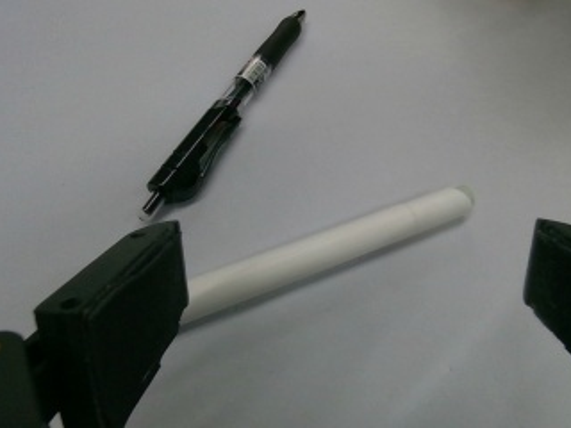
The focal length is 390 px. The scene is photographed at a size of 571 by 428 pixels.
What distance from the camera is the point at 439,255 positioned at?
143 mm

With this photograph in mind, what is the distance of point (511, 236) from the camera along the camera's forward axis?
14.9 centimetres

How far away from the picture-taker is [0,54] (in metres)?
0.19

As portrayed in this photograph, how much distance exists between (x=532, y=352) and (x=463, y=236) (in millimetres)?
47

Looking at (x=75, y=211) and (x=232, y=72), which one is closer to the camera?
(x=75, y=211)

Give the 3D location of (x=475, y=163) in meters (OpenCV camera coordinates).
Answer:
(0.086, -0.023, 0.169)

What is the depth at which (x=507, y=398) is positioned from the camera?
0.12m

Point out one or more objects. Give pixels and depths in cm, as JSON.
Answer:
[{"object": "white marker", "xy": [329, 248], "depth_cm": 13.3}]

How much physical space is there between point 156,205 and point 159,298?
0.07 m

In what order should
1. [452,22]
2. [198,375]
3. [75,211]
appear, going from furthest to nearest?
[452,22] > [75,211] > [198,375]

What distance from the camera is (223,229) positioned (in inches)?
5.74

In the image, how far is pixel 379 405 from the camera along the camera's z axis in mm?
115

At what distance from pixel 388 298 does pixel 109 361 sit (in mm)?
95

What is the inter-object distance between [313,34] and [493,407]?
0.20m

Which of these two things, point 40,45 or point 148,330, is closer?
point 148,330

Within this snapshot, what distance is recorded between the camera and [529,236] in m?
0.15

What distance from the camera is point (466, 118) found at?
0.18 m

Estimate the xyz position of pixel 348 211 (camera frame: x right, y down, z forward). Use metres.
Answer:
(0.025, -0.001, 0.153)
